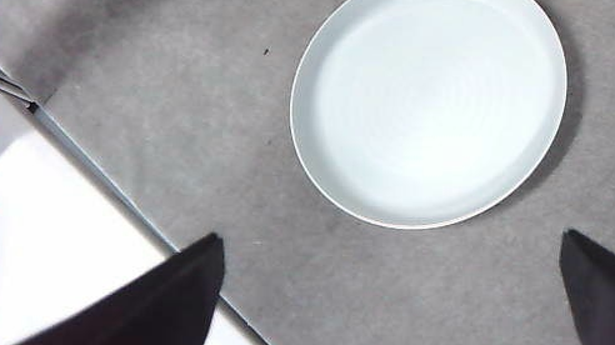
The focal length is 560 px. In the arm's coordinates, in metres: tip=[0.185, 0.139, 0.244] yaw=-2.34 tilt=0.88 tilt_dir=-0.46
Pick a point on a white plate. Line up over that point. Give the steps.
White plate: pixel (428, 96)
Where the gripper would land: (530, 337)
Gap right in the image ≈ -0.050 m
Gap up in the image ≈ 0.151 m
Image right, in the arm's axes = (cos(yaw), sin(yaw)) = (cos(-2.34), sin(-2.34)) = (-0.696, -0.718)
Image up, in the arm's axes = (-sin(yaw), cos(yaw)) = (0.718, -0.696)
Move = gap right · image right + gap up · image up = -0.050 · (-0.696, -0.718) + 0.151 · (0.718, -0.696) = (0.143, -0.069) m
Goal = tip + move = (0.185, 0.139) + (0.143, -0.069) = (0.328, 0.070) m
Distance to move = √(0.143² + (-0.069)²) = 0.159 m
Lined up before the move (within 0.02 m)? 0.159 ≥ 0.02, so no
